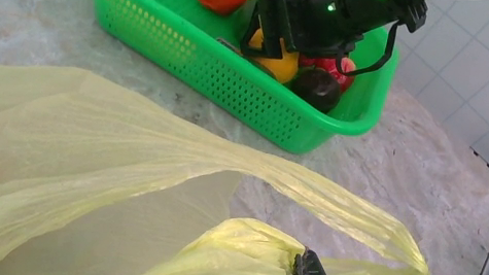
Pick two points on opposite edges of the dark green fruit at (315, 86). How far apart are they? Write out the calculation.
Real size ≈ 6.0 cm
Edges: (299, 74), (337, 102)
Size in pixels = sqrt((337 - 299)^2 + (102 - 74)^2) = 47 px
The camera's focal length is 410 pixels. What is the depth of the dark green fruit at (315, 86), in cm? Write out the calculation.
Depth = focal length * real size / size in pixels = 410 * 6.0 / 47 = 52.3 cm
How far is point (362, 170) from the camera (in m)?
0.519
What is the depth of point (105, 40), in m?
0.461
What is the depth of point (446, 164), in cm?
61.1
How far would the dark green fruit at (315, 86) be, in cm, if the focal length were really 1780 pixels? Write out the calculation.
Depth = focal length * real size / size in pixels = 1780 * 6.0 / 47 = 227.2 cm
